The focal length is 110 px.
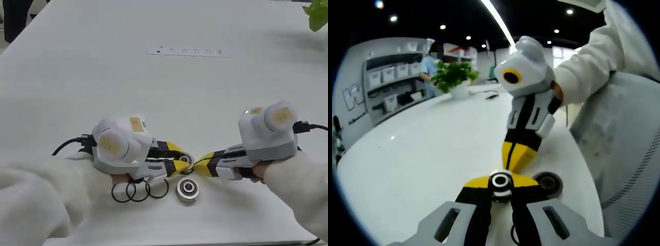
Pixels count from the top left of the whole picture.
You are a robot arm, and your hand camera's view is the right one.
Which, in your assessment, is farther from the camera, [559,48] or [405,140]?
[559,48]

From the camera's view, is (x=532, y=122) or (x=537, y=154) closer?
(x=532, y=122)

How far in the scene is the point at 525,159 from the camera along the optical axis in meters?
0.136

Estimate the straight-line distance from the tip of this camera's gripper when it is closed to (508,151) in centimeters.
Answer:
4.3

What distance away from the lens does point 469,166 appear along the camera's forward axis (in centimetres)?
16.5

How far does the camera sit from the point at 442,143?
0.761ft

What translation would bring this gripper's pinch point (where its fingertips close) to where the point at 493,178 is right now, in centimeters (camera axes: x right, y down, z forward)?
(-0.9, 0.5, 0.4)

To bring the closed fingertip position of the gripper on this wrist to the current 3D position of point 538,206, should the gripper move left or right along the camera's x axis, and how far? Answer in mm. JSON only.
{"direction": "right", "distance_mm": 21}

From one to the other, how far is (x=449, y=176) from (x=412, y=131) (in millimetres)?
288

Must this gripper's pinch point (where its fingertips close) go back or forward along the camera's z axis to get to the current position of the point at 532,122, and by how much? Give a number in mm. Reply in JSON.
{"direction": "forward", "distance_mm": 24}

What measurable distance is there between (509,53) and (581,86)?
17.444ft

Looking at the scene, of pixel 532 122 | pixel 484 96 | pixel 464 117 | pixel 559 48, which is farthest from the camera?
pixel 559 48

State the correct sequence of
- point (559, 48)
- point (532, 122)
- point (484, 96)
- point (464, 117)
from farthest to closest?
point (559, 48) > point (484, 96) > point (464, 117) > point (532, 122)

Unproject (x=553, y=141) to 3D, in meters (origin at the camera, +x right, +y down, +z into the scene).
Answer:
(0.119, 0.033, 0.210)

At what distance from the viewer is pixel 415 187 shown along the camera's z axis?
0.373 feet

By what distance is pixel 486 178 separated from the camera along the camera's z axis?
0.105m

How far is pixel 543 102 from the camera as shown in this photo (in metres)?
0.136

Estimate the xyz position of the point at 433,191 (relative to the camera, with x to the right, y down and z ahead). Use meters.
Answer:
(-0.093, 0.095, 0.115)

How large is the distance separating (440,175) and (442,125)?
217mm

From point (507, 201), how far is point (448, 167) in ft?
0.378

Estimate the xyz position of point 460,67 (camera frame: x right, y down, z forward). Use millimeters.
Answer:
(-261, -395, 641)

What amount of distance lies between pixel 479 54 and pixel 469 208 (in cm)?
573.8

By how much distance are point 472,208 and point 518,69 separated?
0.493ft

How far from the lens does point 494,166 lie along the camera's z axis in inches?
6.46

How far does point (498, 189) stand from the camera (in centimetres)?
10.7

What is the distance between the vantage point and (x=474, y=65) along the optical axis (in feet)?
13.503

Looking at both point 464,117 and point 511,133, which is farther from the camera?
point 464,117
